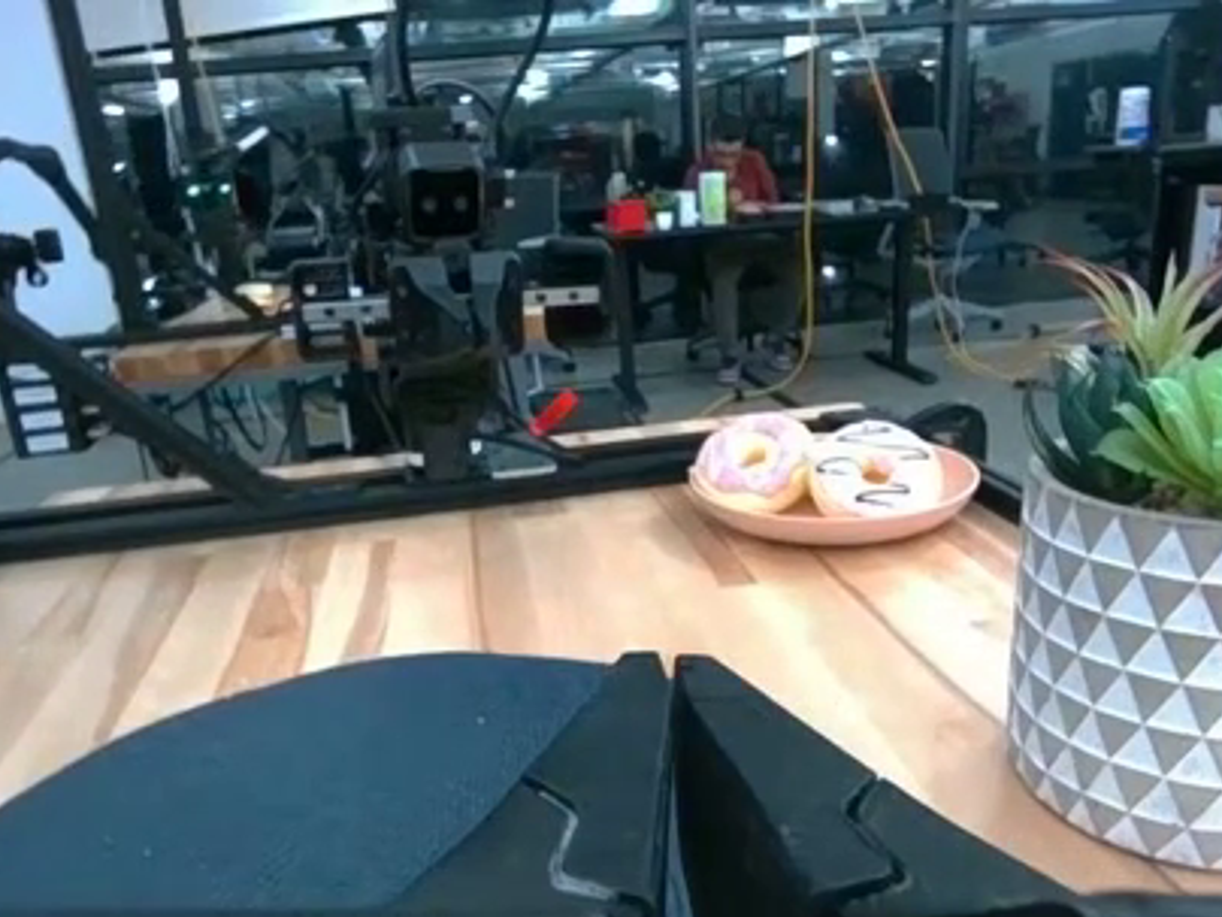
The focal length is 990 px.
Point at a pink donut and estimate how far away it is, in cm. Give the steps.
Location: (754, 455)
Edge pixels: (697, 463), (806, 463)
Span in the image = 806 - 697 = 109 px
Actual span ≈ 7.6 cm
Distance = focal length * actual span / span in the image = 990 * 7.6 / 109 = 69.0 cm
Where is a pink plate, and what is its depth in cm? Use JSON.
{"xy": [800, 528], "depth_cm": 61.8}
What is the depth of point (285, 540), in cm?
72.0
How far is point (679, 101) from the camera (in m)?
4.28
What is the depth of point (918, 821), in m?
0.07
